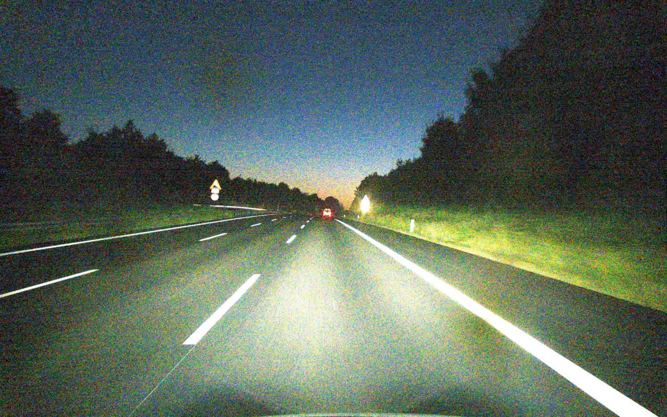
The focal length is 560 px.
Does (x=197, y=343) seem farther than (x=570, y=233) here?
No

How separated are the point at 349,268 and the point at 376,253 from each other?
487cm

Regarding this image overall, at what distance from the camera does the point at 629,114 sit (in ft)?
61.5

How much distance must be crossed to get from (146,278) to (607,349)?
29.3 feet

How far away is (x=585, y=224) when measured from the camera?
19.9 m

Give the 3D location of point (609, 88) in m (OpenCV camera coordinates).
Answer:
(10.60, -4.37, 22.01)

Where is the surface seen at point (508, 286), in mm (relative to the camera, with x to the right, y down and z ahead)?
(3363, 1543, 11142)

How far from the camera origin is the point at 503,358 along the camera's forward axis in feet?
18.9

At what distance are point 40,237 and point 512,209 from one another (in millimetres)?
20732

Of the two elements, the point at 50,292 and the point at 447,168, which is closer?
the point at 50,292

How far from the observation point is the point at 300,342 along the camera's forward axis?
6323 millimetres

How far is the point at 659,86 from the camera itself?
2160cm

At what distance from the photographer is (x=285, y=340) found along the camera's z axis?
6427 millimetres

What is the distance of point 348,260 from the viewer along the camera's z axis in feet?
53.4

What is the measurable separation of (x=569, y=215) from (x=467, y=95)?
18.7 m

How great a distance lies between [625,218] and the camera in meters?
17.0

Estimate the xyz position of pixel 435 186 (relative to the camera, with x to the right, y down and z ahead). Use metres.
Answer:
(8.49, -1.61, 49.54)

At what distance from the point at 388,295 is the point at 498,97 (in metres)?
28.4

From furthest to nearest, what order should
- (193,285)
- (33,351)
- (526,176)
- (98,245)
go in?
(526,176) → (98,245) → (193,285) → (33,351)

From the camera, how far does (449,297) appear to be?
985 centimetres

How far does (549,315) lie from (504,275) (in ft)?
16.4

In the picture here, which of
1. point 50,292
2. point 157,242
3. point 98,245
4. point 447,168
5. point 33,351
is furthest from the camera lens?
point 447,168

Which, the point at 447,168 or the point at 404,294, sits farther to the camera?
the point at 447,168
